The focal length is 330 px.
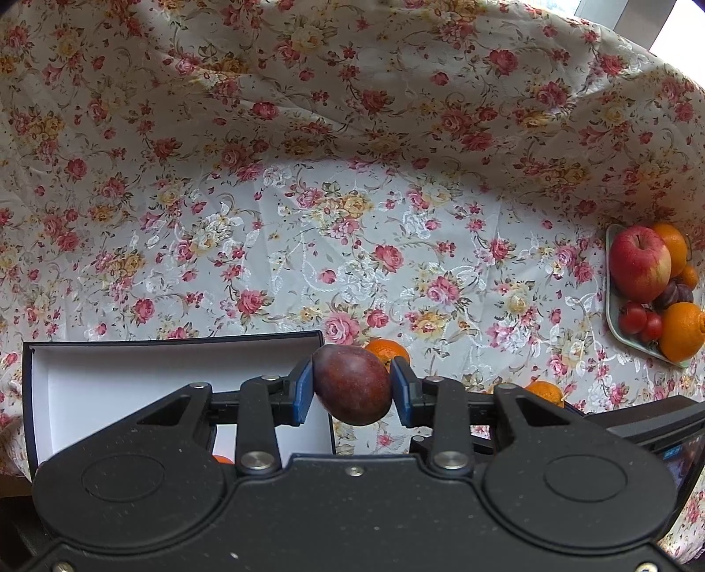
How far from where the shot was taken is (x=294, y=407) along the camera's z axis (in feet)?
0.325

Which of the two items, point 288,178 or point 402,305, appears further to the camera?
point 288,178

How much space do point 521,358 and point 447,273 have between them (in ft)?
0.337

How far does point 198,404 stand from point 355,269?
215 millimetres

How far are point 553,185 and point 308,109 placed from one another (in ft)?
0.879

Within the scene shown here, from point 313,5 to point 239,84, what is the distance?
0.334 ft

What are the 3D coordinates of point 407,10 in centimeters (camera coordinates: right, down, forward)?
(4.4, -23.6, 20.4)

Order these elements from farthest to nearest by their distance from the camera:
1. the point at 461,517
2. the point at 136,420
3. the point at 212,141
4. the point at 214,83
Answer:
the point at 212,141
the point at 214,83
the point at 136,420
the point at 461,517

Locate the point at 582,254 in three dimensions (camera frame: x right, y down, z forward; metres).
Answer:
(0.247, -0.036, 0.297)

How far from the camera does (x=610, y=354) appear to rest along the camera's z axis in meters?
0.260

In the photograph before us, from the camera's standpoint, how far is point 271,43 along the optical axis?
225 mm

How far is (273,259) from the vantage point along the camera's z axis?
28.8cm

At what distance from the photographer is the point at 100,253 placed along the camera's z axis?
11.58 inches

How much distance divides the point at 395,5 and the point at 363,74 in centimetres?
7.6

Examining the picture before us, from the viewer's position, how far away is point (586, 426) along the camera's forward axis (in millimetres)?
62

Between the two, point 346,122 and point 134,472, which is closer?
point 134,472

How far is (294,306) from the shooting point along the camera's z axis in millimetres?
274

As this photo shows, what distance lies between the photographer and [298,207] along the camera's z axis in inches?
12.00

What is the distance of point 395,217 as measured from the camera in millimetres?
305

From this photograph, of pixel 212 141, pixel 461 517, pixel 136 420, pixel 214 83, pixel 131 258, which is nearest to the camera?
pixel 461 517

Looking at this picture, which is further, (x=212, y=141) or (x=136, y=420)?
(x=212, y=141)

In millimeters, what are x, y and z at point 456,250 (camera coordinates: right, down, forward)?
(93, -34, 294)

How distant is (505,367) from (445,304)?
3.06 inches
